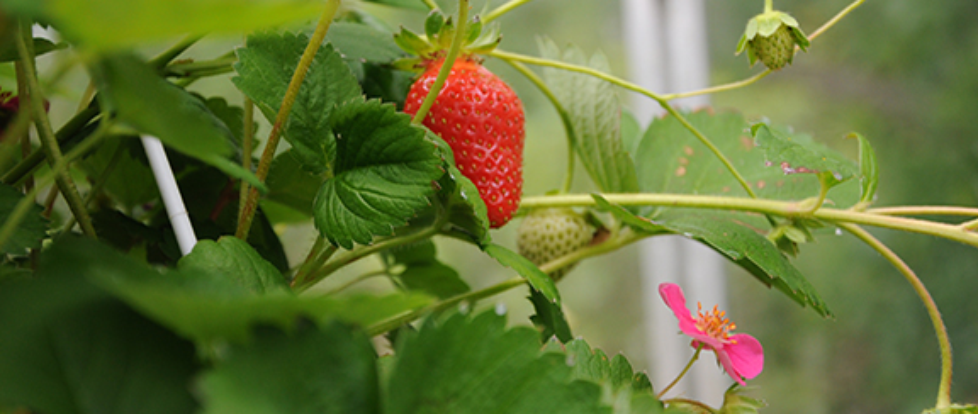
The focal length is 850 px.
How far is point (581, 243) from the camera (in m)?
0.246
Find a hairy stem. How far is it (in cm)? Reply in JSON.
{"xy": [639, 90], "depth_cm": 21.5}
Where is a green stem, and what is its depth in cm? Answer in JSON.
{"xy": [500, 287], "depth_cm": 21.9}
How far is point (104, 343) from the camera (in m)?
0.113
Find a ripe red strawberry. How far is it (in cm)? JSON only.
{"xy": [477, 131], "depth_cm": 19.9}
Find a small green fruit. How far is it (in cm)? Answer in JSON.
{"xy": [552, 236], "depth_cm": 24.0}
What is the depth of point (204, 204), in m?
0.213
